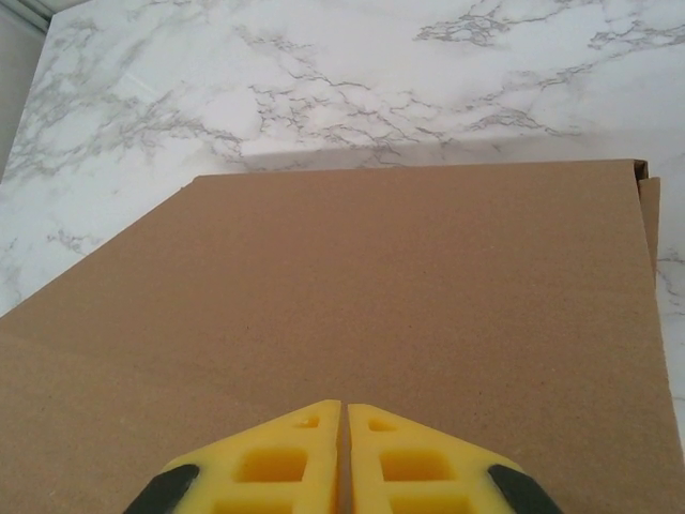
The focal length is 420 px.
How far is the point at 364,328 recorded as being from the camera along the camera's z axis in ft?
0.526

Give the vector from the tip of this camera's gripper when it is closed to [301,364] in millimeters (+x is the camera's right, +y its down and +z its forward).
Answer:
(-16, 2, 62)

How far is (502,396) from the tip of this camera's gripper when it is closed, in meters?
0.059

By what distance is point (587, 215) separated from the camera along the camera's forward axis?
175 millimetres

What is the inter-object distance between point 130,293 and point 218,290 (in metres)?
0.054

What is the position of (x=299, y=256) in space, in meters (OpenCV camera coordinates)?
(-0.021, -0.002, 0.204)

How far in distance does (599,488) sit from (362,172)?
0.625 ft

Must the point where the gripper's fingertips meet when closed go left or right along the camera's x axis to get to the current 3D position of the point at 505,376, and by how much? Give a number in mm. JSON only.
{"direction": "right", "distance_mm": 50}

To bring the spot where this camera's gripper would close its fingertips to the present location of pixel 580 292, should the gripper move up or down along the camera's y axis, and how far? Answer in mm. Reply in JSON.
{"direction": "up", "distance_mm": 25}

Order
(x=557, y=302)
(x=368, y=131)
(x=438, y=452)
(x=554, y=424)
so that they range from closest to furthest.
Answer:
(x=438, y=452) < (x=554, y=424) < (x=557, y=302) < (x=368, y=131)

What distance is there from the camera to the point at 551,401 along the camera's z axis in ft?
0.400

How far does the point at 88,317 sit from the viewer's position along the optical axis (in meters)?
0.210

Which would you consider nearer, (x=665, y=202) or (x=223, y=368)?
(x=223, y=368)

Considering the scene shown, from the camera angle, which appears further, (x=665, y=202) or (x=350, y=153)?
(x=350, y=153)

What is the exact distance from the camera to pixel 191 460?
6.5cm

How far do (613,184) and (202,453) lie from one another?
19.6cm

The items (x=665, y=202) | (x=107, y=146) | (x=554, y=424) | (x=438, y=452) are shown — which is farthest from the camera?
(x=107, y=146)

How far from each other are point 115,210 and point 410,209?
1.115ft

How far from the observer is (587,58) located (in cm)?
25.5

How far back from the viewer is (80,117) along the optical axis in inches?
19.50

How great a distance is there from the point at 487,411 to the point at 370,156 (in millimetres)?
218

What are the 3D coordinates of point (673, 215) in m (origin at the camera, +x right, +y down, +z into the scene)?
(0.172, -0.023, 0.216)

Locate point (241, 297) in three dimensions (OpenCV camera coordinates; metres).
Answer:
(-0.046, 0.017, 0.192)

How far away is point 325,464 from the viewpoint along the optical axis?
0.064 meters

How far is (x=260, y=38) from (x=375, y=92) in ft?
0.482

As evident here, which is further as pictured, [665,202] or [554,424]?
[665,202]

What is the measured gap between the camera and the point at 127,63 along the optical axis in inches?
18.83
